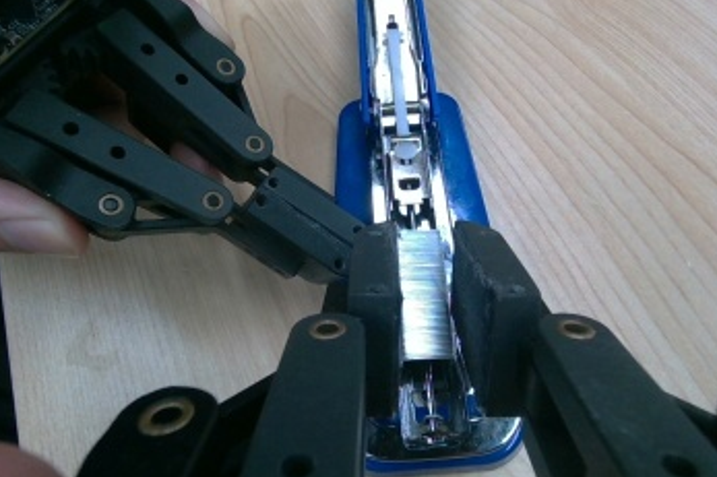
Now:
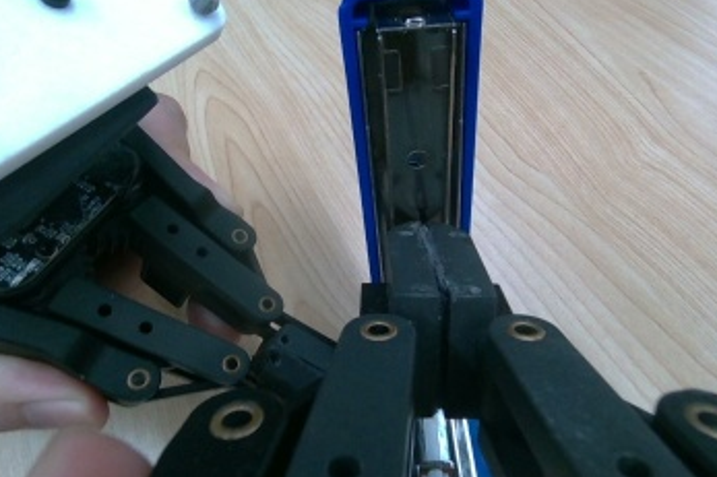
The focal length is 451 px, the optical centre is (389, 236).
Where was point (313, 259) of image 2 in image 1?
[302, 61]
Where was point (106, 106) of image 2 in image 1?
out of view
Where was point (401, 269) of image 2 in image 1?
on the gripper
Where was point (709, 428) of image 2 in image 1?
on the gripper
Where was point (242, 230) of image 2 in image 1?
moved
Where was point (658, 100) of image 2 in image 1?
out of view
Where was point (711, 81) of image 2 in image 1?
out of view
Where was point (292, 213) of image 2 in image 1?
[281, 24]
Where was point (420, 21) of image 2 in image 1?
out of view
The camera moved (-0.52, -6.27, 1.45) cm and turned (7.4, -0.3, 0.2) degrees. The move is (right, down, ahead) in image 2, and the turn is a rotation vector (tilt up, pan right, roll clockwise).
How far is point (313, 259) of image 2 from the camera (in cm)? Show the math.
Same point in image 1: (302, 61)
Lens distortion: small
Without the rotation = (302, 61) rotated by (-7.4, 0.3, -0.2) degrees = (307, 126)
Parallax in y = 126 - 259 = -133 px
Pixels from centre = 126 - 236 = -110 px
Depth = (focal length * move down - pixels from centre * move ahead) / parallax = (451 * (-6.27) - (-110) * 1.45) / (-133) = (-2827.77 - (-159.5)) / (-133) = -2668.27 / (-133) = 20.1 cm
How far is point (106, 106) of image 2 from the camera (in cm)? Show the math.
Same point in image 1: out of view, so can't triangulate
Depth ~ 7.2 cm
